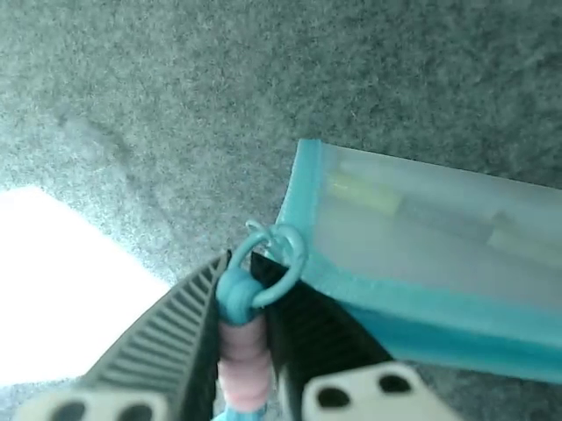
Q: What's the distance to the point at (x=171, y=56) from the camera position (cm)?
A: 20.0
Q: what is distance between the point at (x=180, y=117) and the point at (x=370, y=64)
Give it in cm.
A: 9.9
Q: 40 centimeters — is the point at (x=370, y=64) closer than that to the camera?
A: yes
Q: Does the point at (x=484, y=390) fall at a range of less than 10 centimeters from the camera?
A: no
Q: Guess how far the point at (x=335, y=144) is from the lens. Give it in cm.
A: 20.1
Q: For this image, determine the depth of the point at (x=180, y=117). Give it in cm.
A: 20.7
